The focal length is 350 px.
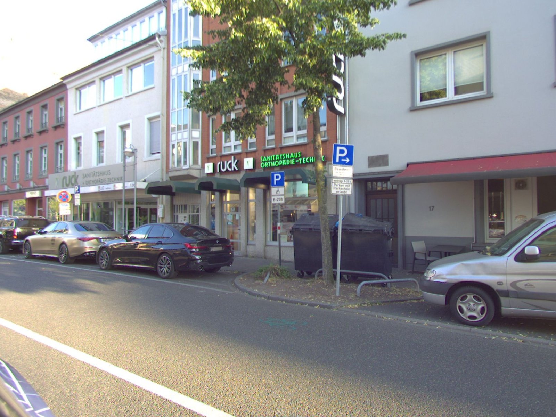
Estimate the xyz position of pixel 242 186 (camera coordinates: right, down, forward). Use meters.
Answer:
(-1.17, -0.74, 11.74)

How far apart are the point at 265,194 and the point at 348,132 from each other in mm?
3798

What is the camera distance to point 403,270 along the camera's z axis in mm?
9913

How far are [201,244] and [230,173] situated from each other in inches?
222

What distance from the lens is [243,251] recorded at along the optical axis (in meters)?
13.4

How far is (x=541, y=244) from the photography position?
14.5 feet

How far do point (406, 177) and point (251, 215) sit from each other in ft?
23.0

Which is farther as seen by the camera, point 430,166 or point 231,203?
point 231,203

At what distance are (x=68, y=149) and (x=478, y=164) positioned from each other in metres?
22.5

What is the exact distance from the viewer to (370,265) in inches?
312

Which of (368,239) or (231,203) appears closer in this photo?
(368,239)

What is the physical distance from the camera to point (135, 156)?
14.6 metres

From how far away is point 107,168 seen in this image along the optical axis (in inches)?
668

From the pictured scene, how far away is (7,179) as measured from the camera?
2744 cm

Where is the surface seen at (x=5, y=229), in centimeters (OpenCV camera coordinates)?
(-1252, 93, 1639)

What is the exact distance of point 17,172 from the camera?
27109 mm

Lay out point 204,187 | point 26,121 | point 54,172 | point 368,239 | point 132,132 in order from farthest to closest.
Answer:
point 26,121 > point 54,172 > point 132,132 > point 204,187 > point 368,239

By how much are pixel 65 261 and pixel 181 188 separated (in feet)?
15.4

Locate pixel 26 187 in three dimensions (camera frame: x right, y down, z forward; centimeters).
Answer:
(-1787, -146, 2532)

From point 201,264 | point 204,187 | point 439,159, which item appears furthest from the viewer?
point 204,187

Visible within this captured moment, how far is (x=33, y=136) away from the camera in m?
24.8

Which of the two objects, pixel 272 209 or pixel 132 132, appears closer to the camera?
pixel 272 209

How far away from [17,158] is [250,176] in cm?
2456
